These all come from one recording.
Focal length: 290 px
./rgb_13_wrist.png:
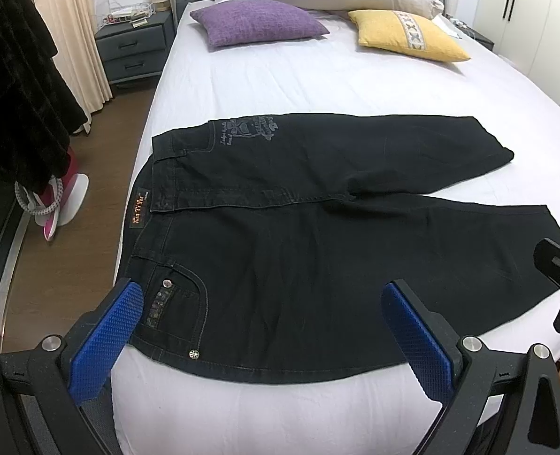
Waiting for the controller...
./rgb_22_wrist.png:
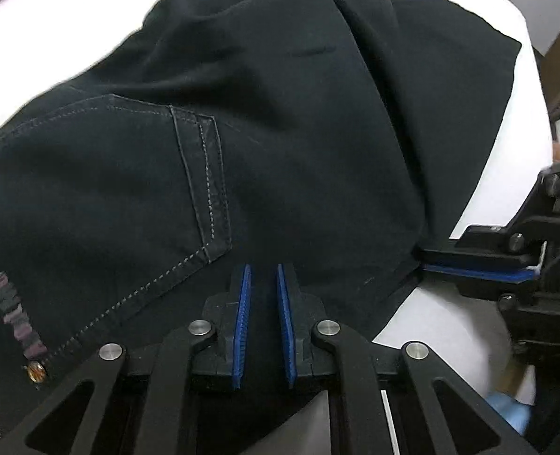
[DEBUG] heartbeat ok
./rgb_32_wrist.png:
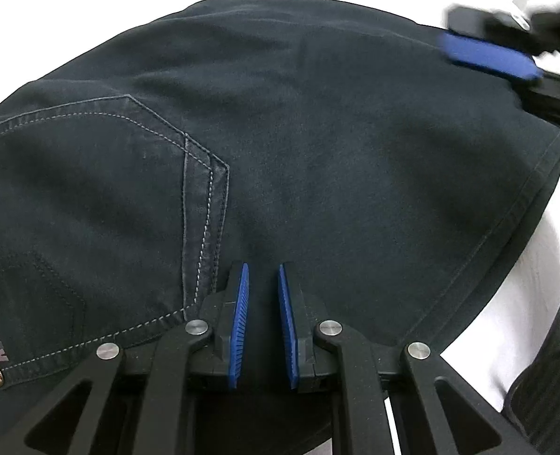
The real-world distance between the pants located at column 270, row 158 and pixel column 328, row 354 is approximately 95 mm.
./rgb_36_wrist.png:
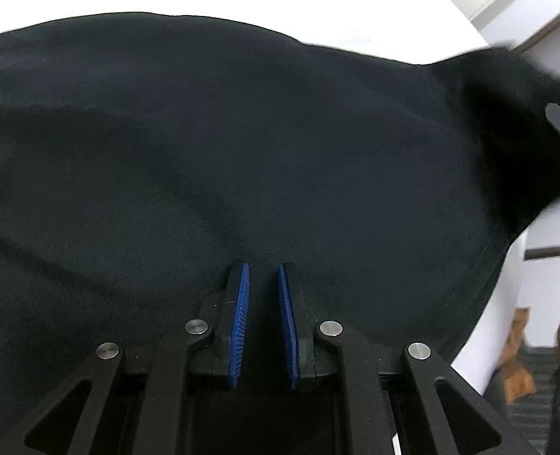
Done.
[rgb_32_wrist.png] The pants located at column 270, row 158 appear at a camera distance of 138 mm.
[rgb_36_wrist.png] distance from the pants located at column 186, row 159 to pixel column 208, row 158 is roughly 10 mm
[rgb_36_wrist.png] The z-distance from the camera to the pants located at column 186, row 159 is 113 mm.
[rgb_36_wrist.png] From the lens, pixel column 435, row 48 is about 308 mm away.
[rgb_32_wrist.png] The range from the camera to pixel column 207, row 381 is 68 mm.
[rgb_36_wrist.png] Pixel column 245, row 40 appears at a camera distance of 133 mm.
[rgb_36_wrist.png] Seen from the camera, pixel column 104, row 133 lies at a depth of 102 mm.
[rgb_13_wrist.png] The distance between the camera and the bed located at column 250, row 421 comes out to 254 mm.
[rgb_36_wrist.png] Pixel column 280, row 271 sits 111 mm from the camera.
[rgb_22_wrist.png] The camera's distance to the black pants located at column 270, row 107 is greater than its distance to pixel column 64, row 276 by 37 mm.
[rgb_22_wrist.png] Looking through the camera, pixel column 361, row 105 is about 152 mm away.
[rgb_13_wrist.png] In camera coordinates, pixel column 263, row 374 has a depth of 284 mm.
